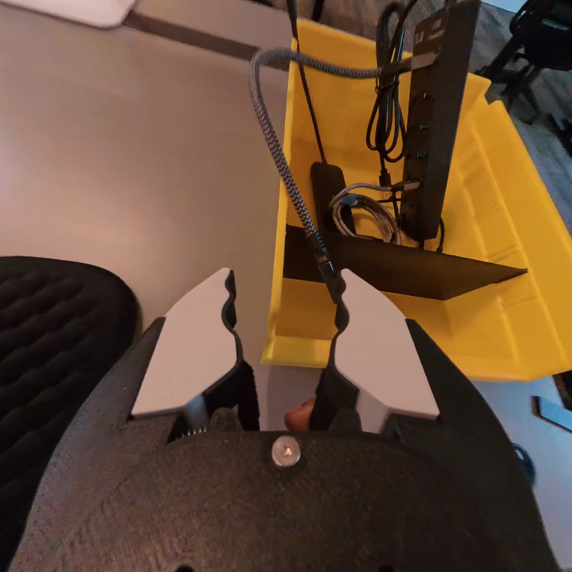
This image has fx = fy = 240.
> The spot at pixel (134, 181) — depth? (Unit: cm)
~23.4 cm.
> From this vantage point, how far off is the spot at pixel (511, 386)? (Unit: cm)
~23.5 cm.
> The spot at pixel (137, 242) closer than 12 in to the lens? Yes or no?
Yes.
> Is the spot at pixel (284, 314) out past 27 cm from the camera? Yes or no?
No.
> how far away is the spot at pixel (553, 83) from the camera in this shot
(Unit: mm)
~2499 mm.
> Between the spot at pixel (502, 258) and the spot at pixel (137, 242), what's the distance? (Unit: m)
~0.319 m.
